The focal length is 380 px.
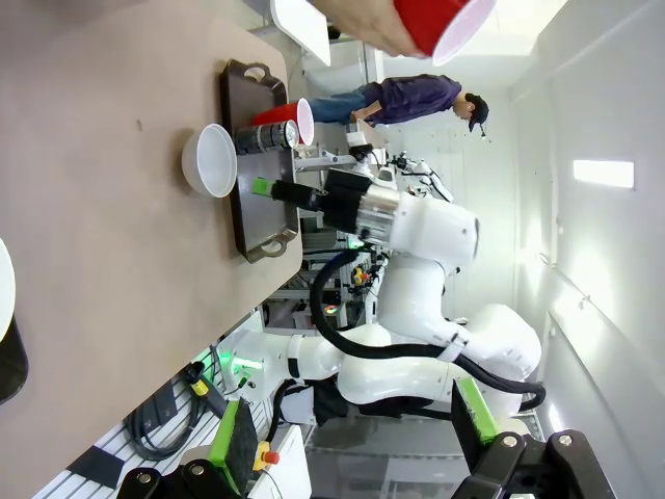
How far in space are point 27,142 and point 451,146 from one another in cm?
433.9

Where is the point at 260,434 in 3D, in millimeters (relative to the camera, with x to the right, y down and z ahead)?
(-211, 526, 1015)

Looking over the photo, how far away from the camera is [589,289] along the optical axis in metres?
2.619

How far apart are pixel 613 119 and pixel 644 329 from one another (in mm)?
1516

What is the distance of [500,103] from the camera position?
3.908 m

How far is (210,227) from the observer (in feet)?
1.994

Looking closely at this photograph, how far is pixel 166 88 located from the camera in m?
0.478

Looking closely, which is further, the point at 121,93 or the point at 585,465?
the point at 121,93

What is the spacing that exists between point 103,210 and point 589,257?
10.833 ft

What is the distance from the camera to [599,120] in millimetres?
2312

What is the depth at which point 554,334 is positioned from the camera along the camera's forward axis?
10.660ft

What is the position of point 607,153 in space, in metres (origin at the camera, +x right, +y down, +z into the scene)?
(2.105, -0.780, 2.263)

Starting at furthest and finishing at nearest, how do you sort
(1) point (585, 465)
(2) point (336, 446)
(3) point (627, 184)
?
(2) point (336, 446) > (3) point (627, 184) > (1) point (585, 465)

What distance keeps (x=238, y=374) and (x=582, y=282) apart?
303.8cm

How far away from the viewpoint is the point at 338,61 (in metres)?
3.336

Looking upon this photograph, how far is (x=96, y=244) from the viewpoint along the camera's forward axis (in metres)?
0.372

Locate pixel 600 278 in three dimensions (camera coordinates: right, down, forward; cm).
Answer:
(212.4, 18.0, 245.6)

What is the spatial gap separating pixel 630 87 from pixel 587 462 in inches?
114.04

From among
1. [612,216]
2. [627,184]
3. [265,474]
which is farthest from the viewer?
[612,216]

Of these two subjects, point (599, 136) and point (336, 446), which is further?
point (336, 446)

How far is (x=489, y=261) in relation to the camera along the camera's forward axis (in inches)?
171.02

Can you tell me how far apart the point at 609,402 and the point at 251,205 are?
2.908 meters

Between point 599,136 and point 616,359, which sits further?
point 599,136
